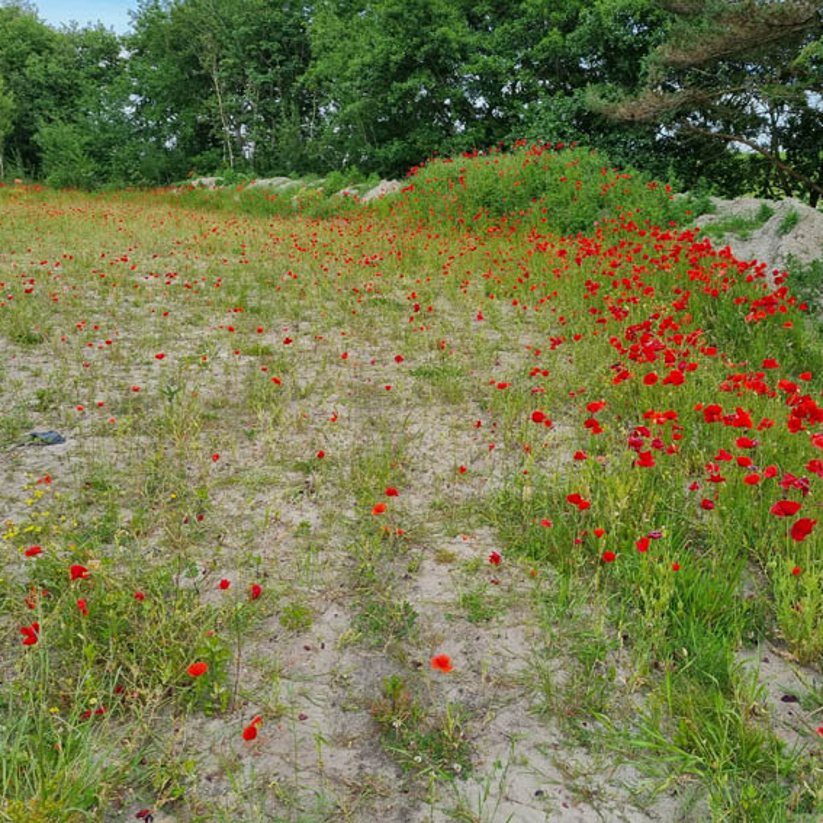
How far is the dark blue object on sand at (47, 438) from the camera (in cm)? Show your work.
Edge pixels: (27, 439), (65, 437)
Real span ≈ 25.1 cm
Span in the image = √((65 - 27)² + (439 - 437)²) = 38 px
Focal length ≈ 600 px
Distance from the camera = focal length × real span / span in the image = 600 × 25.1 / 38 = 396.3 cm
